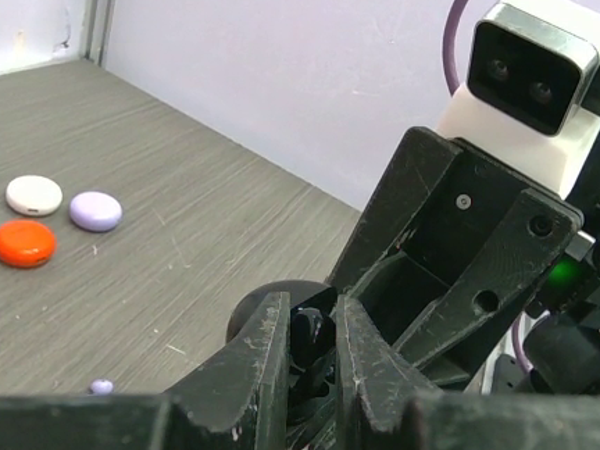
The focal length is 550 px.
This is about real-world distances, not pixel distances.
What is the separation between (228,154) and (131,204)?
20.2cm

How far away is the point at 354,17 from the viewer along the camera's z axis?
28.01 inches

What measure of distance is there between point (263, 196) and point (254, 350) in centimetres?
61.2

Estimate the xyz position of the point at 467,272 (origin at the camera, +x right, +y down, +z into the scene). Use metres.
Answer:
(0.059, 0.017, 0.189)

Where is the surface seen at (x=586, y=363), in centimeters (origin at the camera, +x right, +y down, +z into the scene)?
(22.7, 10.9, 41.9)

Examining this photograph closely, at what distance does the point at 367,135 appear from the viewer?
76.4 centimetres

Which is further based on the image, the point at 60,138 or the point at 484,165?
the point at 60,138

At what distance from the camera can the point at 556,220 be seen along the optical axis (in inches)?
7.18

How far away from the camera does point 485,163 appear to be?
203mm

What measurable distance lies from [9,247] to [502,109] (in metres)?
0.416

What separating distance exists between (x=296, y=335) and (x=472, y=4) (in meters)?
0.614

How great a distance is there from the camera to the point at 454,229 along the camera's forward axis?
0.696ft

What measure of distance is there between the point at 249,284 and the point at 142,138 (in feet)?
0.924

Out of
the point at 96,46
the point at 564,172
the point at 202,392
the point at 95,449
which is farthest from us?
the point at 96,46

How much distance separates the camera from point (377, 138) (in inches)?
29.94

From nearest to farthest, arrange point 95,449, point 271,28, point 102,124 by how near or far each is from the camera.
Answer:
point 95,449 → point 102,124 → point 271,28

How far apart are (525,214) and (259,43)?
0.657m

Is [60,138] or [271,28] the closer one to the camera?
[60,138]

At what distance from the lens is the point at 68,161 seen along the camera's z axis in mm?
621

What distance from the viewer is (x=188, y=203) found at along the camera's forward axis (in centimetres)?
63.5

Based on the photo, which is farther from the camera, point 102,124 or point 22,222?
point 102,124

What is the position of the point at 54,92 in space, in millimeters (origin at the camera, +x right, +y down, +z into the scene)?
(-324, -175, 733)

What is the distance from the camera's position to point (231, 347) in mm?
103
